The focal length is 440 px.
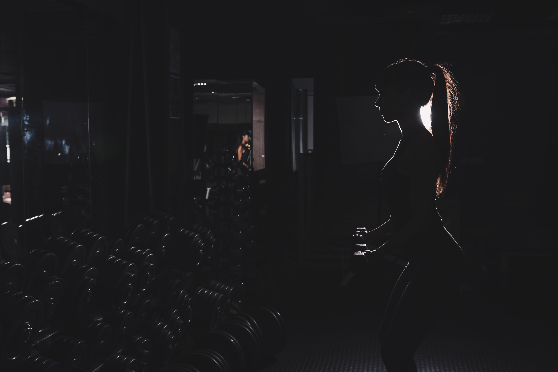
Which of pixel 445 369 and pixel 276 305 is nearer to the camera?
pixel 445 369

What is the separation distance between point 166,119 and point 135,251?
1.50 meters

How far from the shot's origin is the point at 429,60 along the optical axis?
5.42m

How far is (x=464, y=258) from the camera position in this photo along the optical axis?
132 centimetres

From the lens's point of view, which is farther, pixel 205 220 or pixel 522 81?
pixel 522 81

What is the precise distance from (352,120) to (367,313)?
94.6 inches

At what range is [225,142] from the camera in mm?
5109

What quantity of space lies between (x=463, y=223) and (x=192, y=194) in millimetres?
4073

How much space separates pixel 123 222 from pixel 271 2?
2925 millimetres

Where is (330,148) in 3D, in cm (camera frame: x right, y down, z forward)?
(61, -45, 522)

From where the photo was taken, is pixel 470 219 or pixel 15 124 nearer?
pixel 15 124

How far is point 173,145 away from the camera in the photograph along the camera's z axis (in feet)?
12.2

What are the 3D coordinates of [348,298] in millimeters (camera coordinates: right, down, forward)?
(584, 940, 3680)

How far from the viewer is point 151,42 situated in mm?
3572

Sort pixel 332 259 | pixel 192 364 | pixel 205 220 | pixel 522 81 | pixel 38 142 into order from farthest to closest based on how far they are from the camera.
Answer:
1. pixel 522 81
2. pixel 332 259
3. pixel 205 220
4. pixel 38 142
5. pixel 192 364

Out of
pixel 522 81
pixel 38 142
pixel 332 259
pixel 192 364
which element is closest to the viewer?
pixel 192 364

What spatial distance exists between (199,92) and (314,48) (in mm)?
1644

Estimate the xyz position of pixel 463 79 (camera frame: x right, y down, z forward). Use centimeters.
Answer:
(247, -142, 590)

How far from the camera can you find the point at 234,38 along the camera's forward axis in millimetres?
5465

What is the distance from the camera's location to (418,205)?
4.21ft

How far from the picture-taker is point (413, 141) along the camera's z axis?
4.39 ft

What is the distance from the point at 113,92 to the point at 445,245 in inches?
114

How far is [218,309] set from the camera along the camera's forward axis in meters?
2.62
